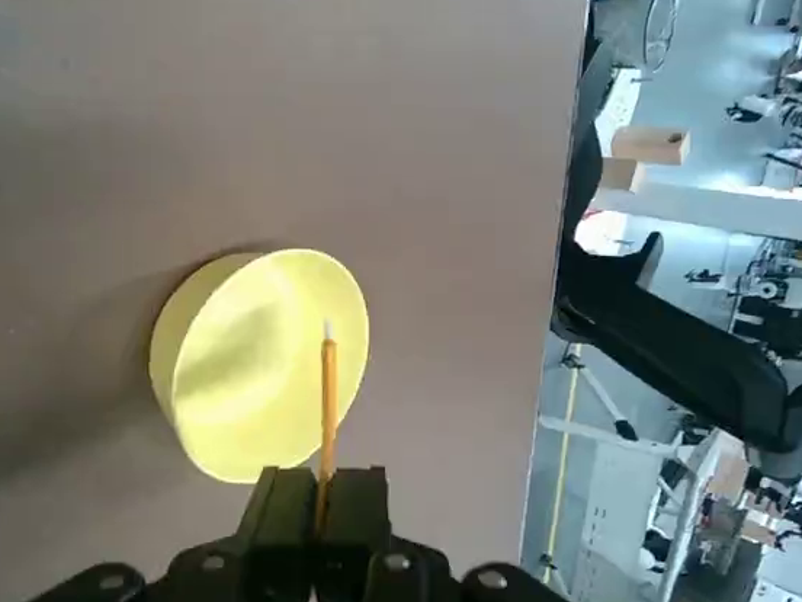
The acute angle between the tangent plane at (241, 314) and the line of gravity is 88 degrees.
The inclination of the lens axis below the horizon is 37 degrees.
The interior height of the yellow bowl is 1.7 in.
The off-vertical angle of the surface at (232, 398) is 71 degrees.
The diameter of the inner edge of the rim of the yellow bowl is 4.4 in.
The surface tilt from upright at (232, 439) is 24 degrees.
